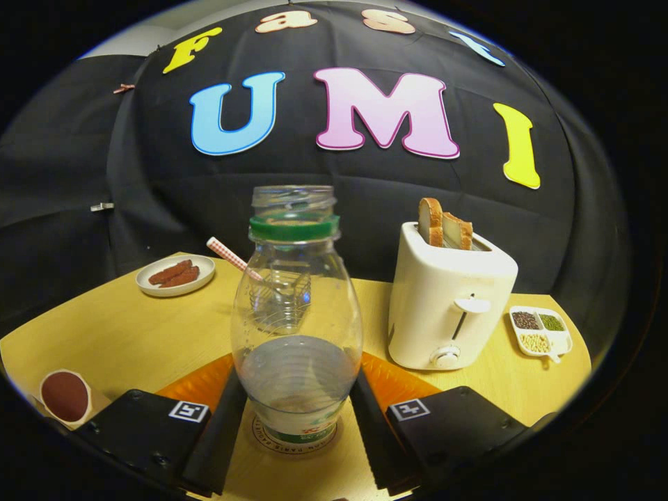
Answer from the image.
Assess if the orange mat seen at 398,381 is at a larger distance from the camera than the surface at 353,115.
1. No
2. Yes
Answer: 1
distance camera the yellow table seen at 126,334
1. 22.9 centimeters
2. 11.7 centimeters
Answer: 1
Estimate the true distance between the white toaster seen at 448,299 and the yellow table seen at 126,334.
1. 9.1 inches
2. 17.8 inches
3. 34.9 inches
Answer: 2
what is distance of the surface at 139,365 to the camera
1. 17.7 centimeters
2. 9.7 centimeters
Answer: 1
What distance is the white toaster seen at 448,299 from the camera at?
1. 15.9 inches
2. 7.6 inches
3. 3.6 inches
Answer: 2
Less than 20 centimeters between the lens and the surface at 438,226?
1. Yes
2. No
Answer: 2
